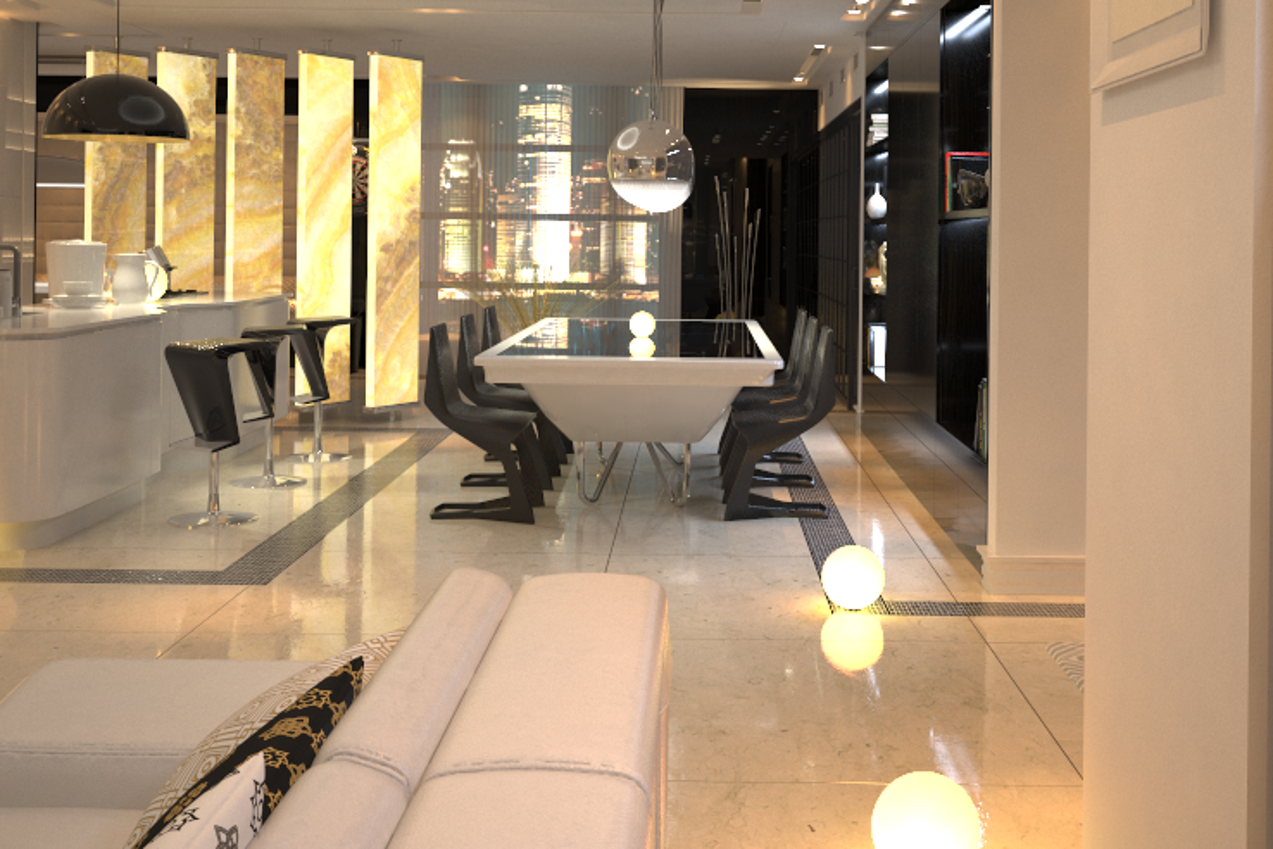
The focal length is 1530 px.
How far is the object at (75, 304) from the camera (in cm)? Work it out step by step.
Endpoints: (49, 305), (107, 302)
Real size ≈ 28.2 cm
Size in the image = √((107 − 49)² + (305 − 302)²) = 58 px
Depth = focal length × real size ÷ size in the image = 1530 × 28.2 ÷ 58 = 743.9 cm
